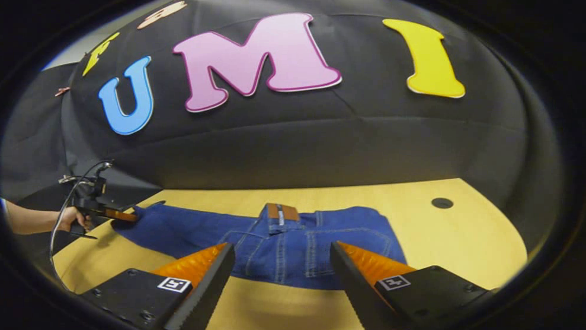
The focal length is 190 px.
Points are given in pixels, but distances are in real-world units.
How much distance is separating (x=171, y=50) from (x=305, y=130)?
43.1 centimetres

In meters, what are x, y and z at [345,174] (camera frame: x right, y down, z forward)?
(0.135, 0.028, 0.474)

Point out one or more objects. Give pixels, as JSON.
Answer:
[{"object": "wooden table", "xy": [468, 235]}, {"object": "jeans", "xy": [278, 244]}]

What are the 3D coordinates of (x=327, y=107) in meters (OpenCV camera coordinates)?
(0.076, -0.139, 0.383)

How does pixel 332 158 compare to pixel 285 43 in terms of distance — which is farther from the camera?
pixel 332 158

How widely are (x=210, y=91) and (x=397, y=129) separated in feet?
1.46

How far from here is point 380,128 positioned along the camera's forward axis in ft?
1.27

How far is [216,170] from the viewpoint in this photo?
0.53m

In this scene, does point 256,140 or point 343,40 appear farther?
point 256,140

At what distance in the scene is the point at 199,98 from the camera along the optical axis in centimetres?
40.1

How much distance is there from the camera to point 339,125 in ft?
1.32

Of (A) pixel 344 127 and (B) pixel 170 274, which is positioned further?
(A) pixel 344 127

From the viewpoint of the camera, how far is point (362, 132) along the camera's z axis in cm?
40.1

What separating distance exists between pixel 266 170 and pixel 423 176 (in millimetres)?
440

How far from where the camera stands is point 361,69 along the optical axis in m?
0.33

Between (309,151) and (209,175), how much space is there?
32.0cm

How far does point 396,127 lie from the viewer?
0.38 meters

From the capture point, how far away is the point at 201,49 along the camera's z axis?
32.5 cm
